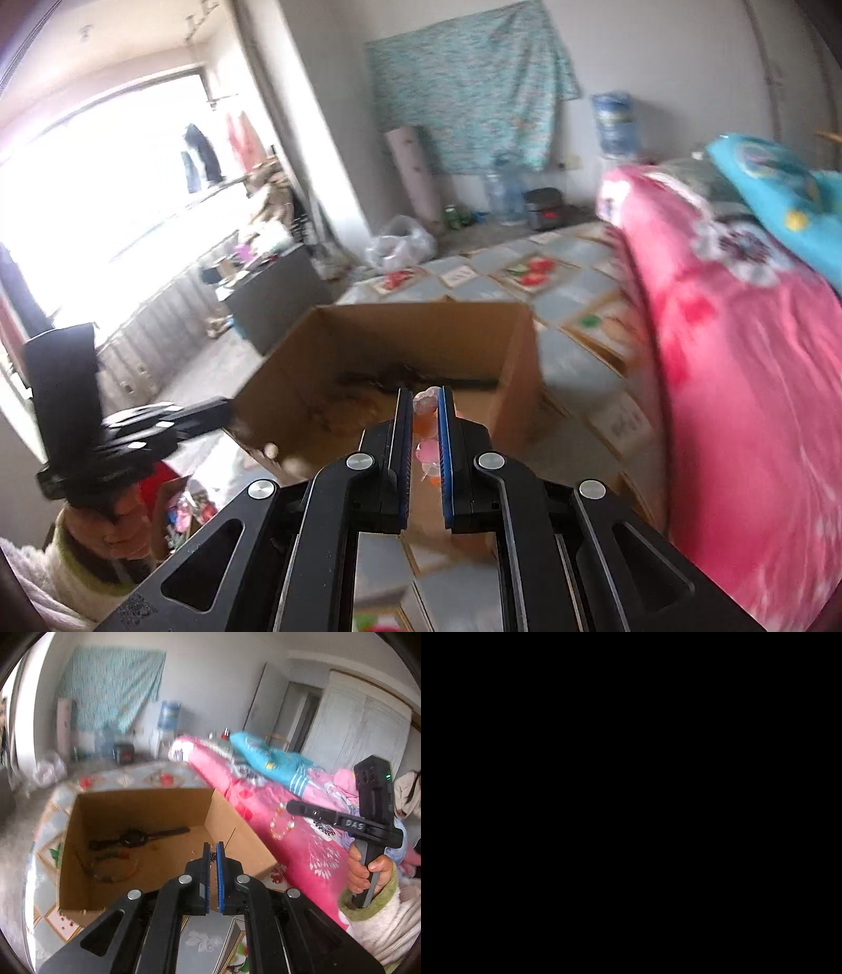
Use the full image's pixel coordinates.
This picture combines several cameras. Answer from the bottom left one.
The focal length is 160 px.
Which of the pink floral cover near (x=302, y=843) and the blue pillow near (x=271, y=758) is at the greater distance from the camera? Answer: The blue pillow.
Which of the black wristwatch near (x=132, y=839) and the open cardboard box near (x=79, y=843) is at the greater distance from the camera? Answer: The black wristwatch.
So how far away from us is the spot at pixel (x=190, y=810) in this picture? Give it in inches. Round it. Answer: 15 inches.
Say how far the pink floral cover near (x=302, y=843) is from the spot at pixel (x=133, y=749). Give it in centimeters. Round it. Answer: 182 centimeters.
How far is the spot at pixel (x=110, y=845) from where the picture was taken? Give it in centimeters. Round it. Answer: 28 centimeters.
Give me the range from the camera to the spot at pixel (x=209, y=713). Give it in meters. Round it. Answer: 2.05 meters.
